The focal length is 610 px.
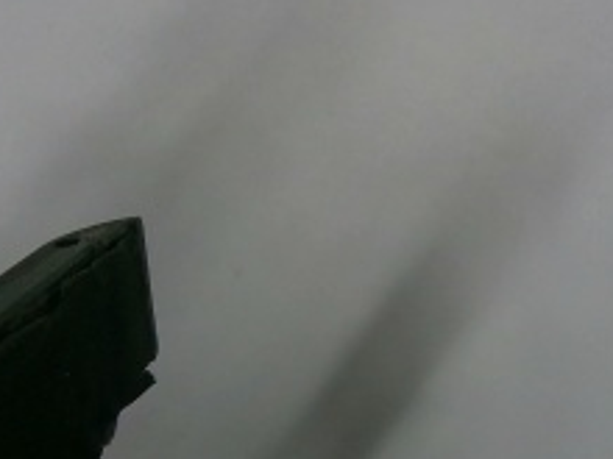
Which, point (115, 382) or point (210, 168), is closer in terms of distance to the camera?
point (115, 382)

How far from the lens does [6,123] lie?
0.599 ft

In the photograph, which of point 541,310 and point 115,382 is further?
point 541,310

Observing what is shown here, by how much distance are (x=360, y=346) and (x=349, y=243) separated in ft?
0.098

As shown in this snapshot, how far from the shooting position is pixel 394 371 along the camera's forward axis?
174 mm

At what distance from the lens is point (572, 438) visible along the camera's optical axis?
0.559 feet

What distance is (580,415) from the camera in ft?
0.561

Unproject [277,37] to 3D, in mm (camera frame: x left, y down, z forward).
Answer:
(8, -57, 182)

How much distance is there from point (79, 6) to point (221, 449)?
0.133m

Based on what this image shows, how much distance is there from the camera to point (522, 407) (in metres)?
0.172

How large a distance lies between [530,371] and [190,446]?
0.326 ft

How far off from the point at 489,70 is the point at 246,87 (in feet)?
0.241

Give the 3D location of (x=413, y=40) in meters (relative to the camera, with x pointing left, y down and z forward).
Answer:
(-0.033, -0.058, 0.181)

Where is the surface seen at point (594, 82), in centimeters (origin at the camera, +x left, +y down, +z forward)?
(-9.0, -4.7, 17.9)

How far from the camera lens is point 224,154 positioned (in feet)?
0.591

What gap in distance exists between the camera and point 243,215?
0.586ft

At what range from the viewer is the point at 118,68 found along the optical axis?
0.600 feet

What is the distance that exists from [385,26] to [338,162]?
0.147ft

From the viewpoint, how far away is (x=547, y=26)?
180mm

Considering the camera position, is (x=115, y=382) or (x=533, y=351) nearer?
(x=115, y=382)

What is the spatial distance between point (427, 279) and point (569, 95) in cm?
7.3
